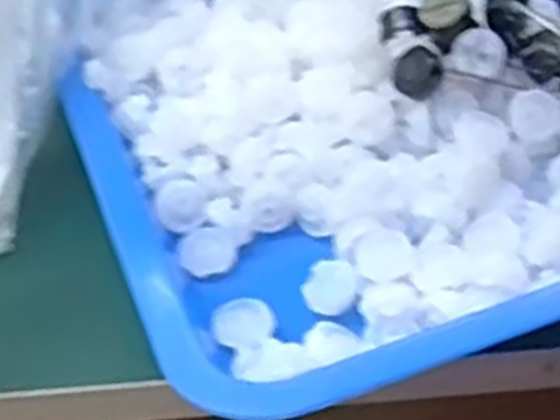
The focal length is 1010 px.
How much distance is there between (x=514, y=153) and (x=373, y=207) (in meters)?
0.07

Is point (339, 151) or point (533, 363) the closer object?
point (533, 363)

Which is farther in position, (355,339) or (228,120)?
(228,120)

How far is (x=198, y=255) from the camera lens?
39.2 centimetres

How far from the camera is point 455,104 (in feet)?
1.35

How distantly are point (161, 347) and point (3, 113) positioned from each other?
0.12 m

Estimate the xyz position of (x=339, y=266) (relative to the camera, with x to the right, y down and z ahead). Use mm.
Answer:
(22, 21, 366)

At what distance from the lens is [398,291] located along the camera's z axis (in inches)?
13.93

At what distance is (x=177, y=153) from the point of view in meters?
0.42

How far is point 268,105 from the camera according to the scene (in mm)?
433

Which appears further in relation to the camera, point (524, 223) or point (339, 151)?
point (339, 151)

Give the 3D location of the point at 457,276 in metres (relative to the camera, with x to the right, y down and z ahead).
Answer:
(0.063, 0.023, 0.352)

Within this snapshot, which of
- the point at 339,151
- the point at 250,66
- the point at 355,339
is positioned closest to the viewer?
the point at 355,339

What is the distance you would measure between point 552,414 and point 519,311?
0.24 meters

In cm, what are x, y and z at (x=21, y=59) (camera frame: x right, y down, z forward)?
(-10.2, -6.0, 41.6)

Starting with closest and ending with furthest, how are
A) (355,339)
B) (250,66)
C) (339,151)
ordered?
(355,339) → (339,151) → (250,66)

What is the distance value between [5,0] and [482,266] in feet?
0.70

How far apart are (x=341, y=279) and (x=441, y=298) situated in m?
0.04

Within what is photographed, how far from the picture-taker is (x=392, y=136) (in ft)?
1.36

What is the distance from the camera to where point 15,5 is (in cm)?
41.8

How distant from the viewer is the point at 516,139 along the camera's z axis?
40.4cm

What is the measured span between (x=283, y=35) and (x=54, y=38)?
0.321 ft

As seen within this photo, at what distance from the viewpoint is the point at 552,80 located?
1.374 feet
